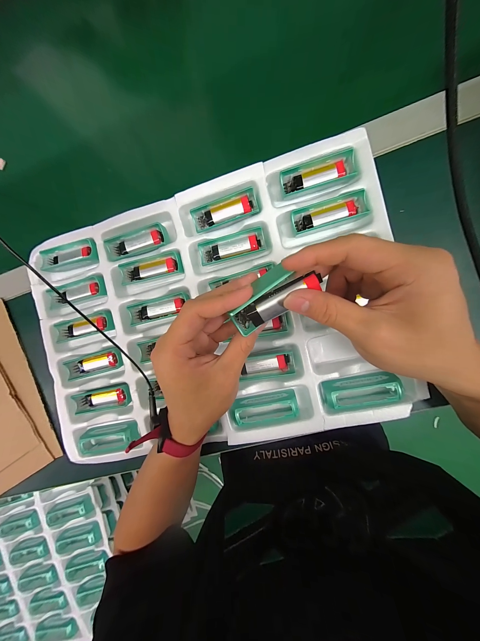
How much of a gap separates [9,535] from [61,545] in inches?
4.47

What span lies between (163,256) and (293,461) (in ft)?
1.087

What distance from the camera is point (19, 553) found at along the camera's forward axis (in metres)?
0.397

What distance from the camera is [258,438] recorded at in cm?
26.1

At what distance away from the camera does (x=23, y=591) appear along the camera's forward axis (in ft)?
1.281

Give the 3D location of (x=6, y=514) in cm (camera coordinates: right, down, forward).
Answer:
(-43.9, 36.5, 40.6)

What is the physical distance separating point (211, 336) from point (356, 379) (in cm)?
17.5

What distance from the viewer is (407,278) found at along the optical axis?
4.54 inches

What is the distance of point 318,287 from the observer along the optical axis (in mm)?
150

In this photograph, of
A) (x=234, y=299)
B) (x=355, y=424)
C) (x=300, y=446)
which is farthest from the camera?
(x=300, y=446)

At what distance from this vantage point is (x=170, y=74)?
0.538m

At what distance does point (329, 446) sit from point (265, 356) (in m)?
0.178

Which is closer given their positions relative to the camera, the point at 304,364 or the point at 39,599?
the point at 304,364

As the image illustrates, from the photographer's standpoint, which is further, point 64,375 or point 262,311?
point 64,375

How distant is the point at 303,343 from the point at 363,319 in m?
0.123

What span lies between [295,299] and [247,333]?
1.90 inches

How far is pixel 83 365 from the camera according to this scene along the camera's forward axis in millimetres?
298

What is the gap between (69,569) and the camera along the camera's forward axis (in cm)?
37.4

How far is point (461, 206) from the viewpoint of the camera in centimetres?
16.2

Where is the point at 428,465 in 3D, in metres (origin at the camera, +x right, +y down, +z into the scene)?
(0.237, 0.182, 0.272)

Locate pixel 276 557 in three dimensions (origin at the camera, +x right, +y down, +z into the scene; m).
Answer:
(0.034, 0.225, 0.205)

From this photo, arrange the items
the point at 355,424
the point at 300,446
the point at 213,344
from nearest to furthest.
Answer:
the point at 213,344 → the point at 355,424 → the point at 300,446

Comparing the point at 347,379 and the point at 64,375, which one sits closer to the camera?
the point at 347,379
